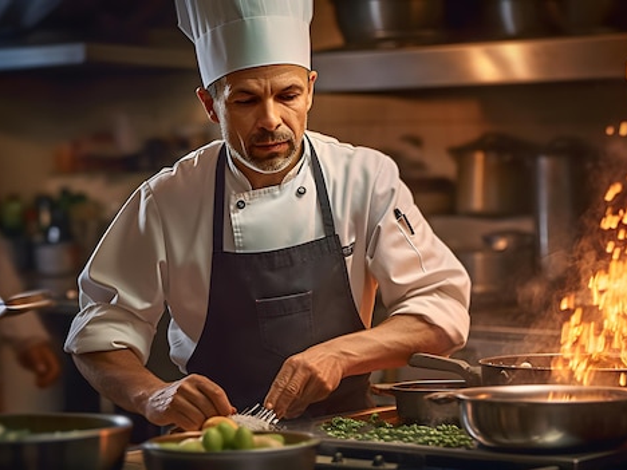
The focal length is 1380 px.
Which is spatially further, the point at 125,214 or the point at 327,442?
the point at 125,214

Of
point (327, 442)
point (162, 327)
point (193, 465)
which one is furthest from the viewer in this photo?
point (162, 327)

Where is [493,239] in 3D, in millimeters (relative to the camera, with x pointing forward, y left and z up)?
(4515, -587, -13)

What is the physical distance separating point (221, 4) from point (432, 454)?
1.12m

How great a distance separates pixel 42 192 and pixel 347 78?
178 centimetres

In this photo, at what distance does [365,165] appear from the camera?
9.46 feet

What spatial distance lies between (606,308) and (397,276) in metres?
0.71

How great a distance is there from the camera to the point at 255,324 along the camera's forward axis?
2766 millimetres

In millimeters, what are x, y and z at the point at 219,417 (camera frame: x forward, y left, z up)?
(2254, 154, -297)

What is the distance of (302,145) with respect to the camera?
288 cm

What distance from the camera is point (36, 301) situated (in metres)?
3.26

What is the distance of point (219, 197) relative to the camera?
283 centimetres

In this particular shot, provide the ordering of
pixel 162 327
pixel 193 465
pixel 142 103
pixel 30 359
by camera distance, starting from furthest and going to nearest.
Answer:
pixel 142 103 > pixel 162 327 > pixel 30 359 > pixel 193 465

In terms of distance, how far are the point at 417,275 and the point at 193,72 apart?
2830 millimetres

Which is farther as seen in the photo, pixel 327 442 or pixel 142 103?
pixel 142 103

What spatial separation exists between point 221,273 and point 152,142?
2774mm

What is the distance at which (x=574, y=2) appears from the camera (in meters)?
4.12

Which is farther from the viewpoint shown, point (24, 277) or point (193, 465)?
point (24, 277)

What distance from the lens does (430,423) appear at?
2412mm

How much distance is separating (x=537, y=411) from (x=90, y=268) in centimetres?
111

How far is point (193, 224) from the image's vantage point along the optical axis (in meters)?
2.83

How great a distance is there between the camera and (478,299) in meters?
4.27

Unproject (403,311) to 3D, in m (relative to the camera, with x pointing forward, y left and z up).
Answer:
(2.72, -0.18, -0.15)
